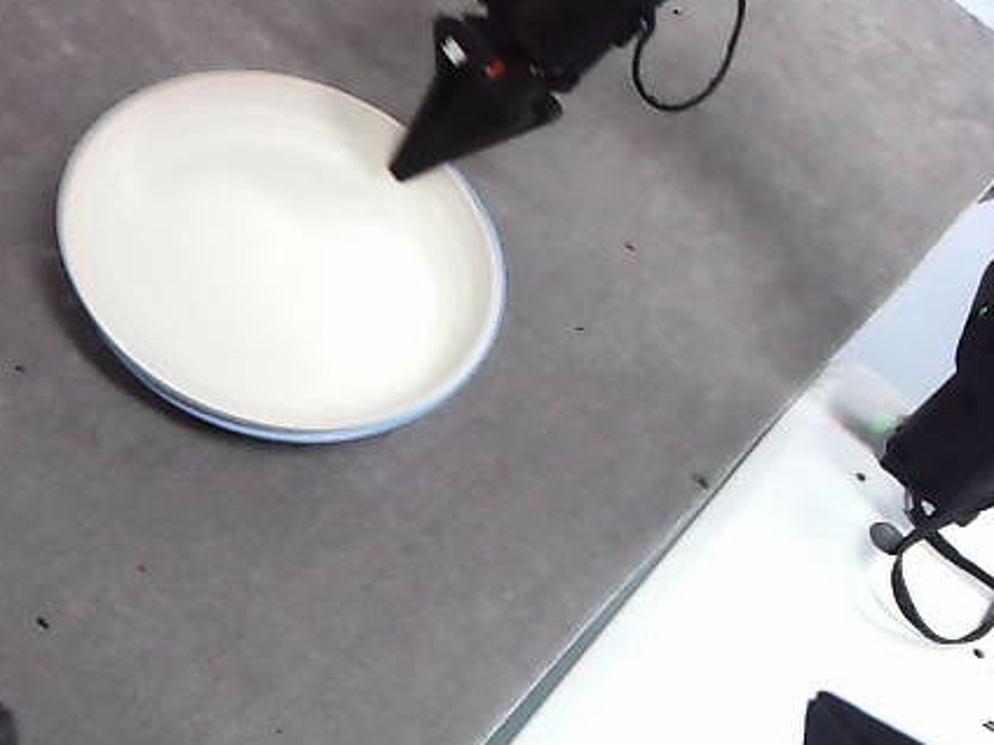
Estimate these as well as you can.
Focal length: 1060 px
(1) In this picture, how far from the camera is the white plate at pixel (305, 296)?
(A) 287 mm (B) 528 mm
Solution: (B) 528 mm
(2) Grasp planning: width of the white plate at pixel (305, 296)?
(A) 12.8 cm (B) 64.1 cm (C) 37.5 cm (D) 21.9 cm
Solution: (D) 21.9 cm
